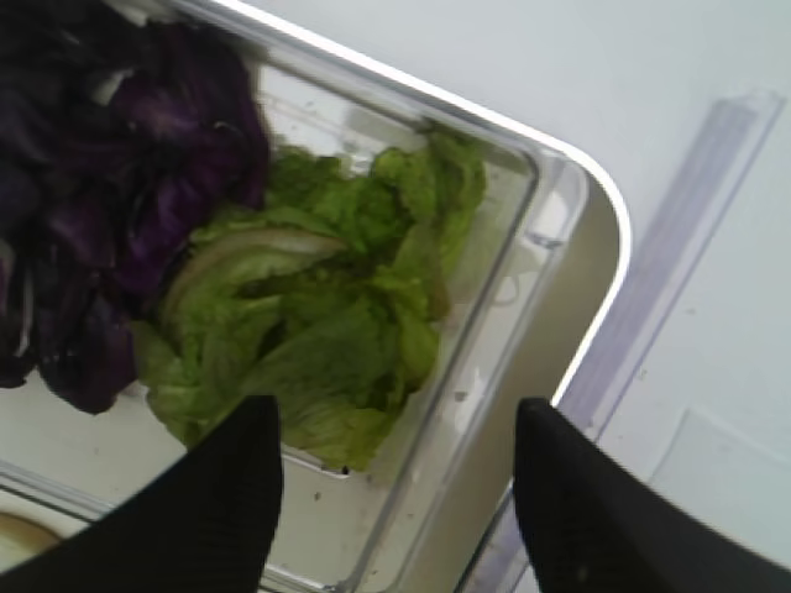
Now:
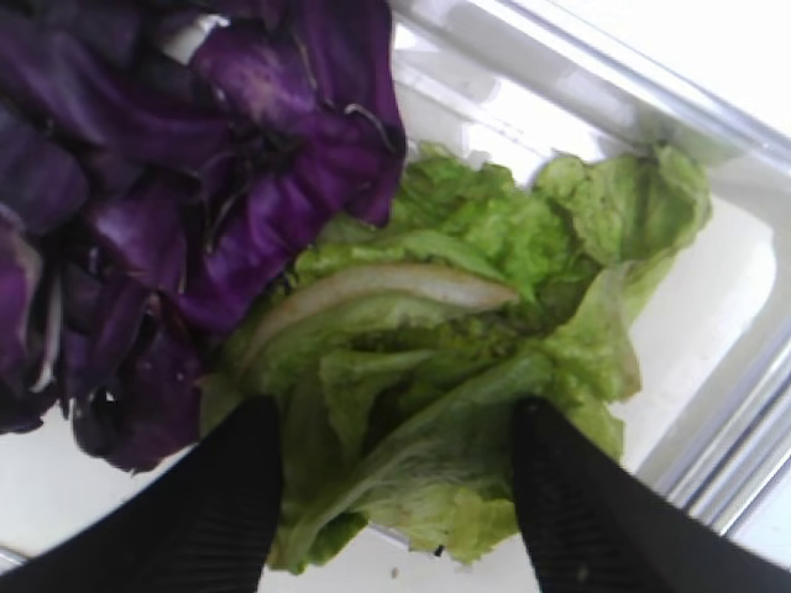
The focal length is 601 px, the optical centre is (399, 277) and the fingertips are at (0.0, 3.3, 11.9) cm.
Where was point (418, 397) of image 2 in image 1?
[291, 332]
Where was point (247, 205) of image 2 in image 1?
[156, 200]
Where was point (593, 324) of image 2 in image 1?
[409, 264]
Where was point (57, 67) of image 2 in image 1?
[8, 113]
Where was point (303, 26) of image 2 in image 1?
[182, 72]
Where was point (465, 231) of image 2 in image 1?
[314, 206]
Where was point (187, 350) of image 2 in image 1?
[120, 307]
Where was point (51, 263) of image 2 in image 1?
[21, 256]
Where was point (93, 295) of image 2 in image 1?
[54, 281]
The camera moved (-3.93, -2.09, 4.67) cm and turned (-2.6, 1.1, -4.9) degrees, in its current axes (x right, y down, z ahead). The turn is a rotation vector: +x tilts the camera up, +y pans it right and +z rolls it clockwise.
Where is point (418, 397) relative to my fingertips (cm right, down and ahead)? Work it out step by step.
Same point in image 1: (291, 332)
Lens distortion: small
With the camera's turn undone = (291, 332) rotated by (2.6, -1.1, 4.9) degrees = (276, 295)
Parallax in x = 276 - 418 = -142 px
Pixels from centre = 276 - 399 = -123 px
Depth = (focal length * move right - pixels from centre * move ahead) / parallax = (601 * (-3.93) - (-123) * 4.67) / (-142) = (-2361.93 - (-574.41)) / (-142) = -1787.52 / (-142) = 12.6 cm
Right of the camera = (x - centre x) * depth / focal length = (418 - 399) * 12.6 / 601 = 0.4 cm
Down from the camera = (y - centre y) * depth / focal length = (397 - 277) * 12.6 / 601 = 2.5 cm
From the fingertips = (right, down, depth) - fingertips = (0.4, 2.5, 12.6) - (0.0, 3.3, 11.9) = (0.4, -0.8, 0.7) cm
Would the fingertips close on that exact spot? maybe
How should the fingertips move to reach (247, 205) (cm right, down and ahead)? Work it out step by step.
Same point in image 1: (156, 200)
Lens distortion: small
With the camera's turn undone = (156, 200) rotated by (2.6, -1.1, 4.9) degrees = (149, 150)
Parallax in x = 149 - 247 = -98 px
Pixels from centre = 149 - 399 = -250 px
Depth = (focal length * move right - pixels from centre * move ahead) / parallax = (601 * (-3.93) - (-250) * 4.67) / (-98) = (-2361.93 - (-1167.5)) / (-98) = -1194.43 / (-98) = 12.2 cm
Right of the camera = (x - centre x) * depth / focal length = (247 - 399) * 12.2 / 601 = -3.1 cm
Down from the camera = (y - centre y) * depth / focal length = (205 - 277) * 12.2 / 601 = -1.5 cm
From the fingertips = (right, down, depth) - fingertips = (-3.1, -1.5, 12.2) - (0.0, 3.3, 11.9) = (-3.1, -4.8, 0.3) cm
Would the fingertips close on that exact spot? no
